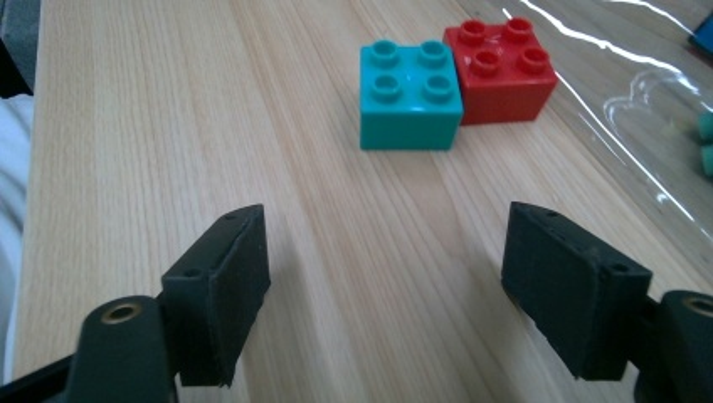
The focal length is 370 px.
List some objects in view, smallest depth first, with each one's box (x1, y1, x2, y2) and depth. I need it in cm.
- teal toy block: [360, 40, 462, 149]; 11.3 cm
- red toy block: [444, 18, 558, 124]; 11.9 cm
- clear plastic container: [494, 0, 713, 279]; 14.0 cm

